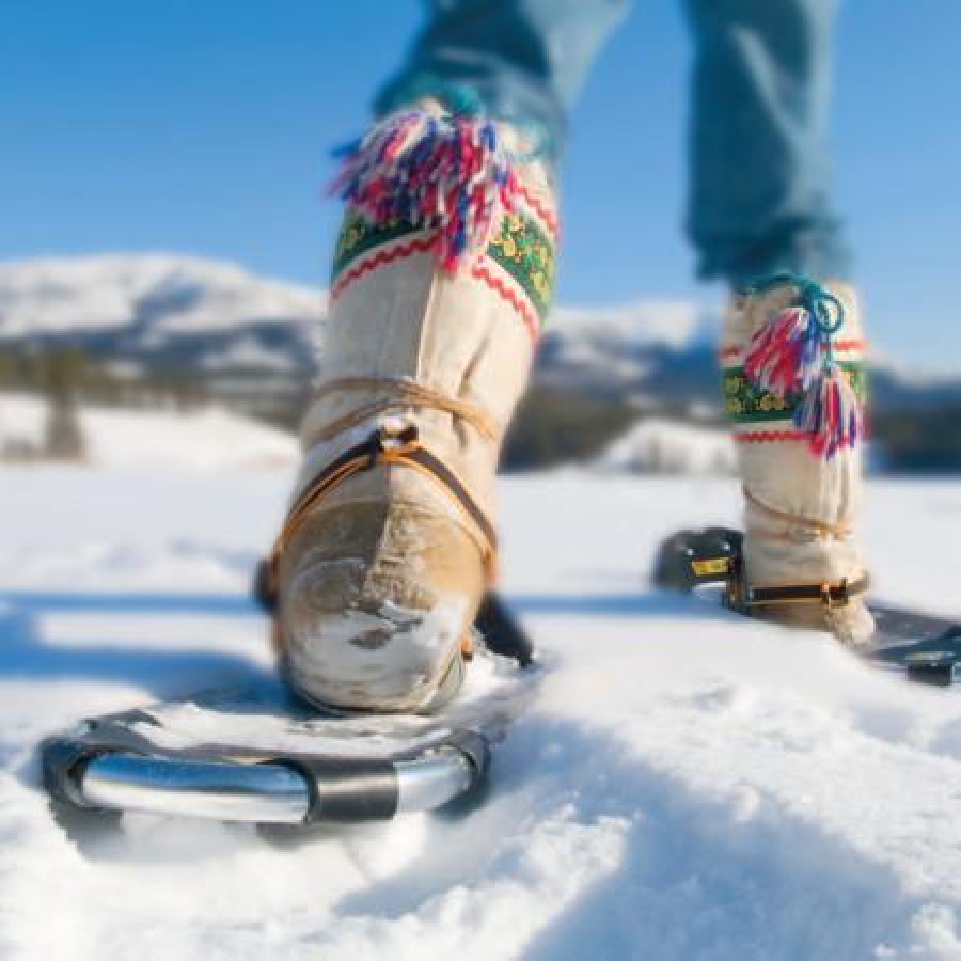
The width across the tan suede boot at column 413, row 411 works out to 12.2 centimeters.
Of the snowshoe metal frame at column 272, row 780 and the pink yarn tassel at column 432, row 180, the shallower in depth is the snowshoe metal frame.
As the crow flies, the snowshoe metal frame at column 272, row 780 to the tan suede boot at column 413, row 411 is 30.5 centimeters.
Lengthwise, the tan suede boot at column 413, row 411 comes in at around 37.3 centimeters.
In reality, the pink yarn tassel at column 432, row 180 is 9.3 centimeters wide.
